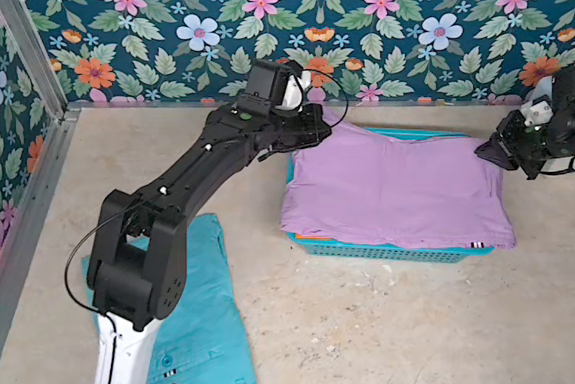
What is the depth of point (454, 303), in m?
0.933
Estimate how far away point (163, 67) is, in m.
1.192
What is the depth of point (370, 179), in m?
0.981
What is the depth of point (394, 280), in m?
0.960
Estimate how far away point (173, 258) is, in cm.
56.3
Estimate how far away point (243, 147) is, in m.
0.705
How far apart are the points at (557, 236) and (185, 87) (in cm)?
82.6
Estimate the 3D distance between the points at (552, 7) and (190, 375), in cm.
95.4
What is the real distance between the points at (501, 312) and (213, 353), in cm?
49.2
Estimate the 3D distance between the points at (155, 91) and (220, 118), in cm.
55.8
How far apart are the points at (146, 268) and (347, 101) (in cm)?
79.1
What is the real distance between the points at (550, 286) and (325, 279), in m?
0.397
